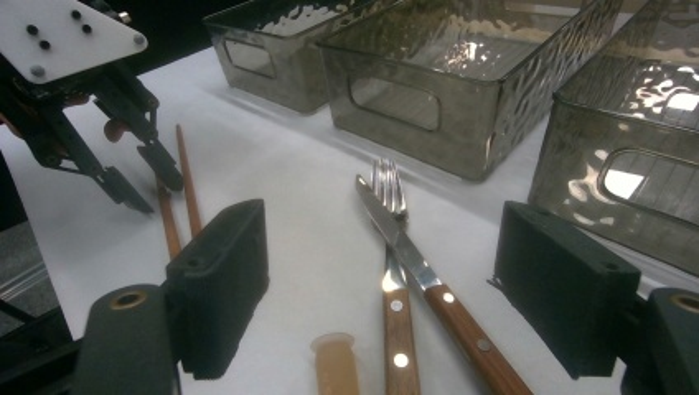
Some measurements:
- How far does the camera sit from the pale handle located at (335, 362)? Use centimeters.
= 15.8
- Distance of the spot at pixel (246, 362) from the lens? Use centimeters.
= 17.9
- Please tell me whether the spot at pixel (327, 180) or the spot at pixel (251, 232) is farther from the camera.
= spot at pixel (327, 180)
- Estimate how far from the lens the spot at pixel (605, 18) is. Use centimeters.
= 31.6
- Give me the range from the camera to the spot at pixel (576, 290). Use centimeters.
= 7.3
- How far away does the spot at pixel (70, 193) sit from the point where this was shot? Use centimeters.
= 30.9
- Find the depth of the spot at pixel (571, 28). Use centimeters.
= 25.3
